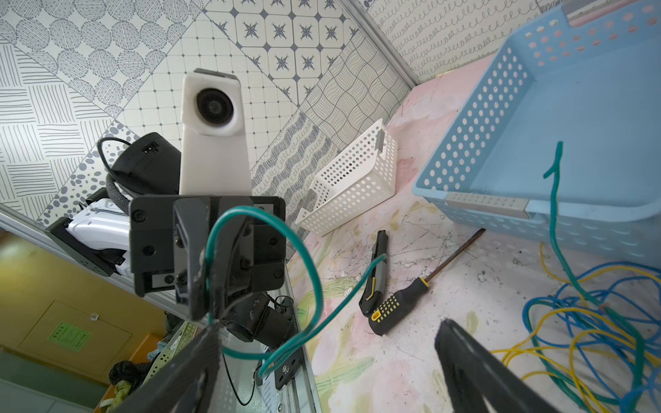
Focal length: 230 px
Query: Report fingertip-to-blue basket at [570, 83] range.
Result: About 0.446 m
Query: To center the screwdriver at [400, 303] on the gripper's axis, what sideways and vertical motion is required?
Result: Right: 0.093 m, then down: 0.156 m
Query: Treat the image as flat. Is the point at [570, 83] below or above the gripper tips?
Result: Above
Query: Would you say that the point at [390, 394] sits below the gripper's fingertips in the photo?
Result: Yes
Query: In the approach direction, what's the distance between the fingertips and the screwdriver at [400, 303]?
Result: About 0.152 m
